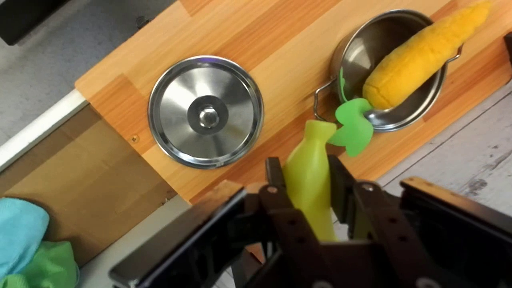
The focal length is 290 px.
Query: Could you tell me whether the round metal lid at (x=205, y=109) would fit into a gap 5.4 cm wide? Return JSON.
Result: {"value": false}
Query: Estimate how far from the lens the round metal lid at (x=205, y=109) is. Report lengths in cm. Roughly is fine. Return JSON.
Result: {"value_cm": 25}
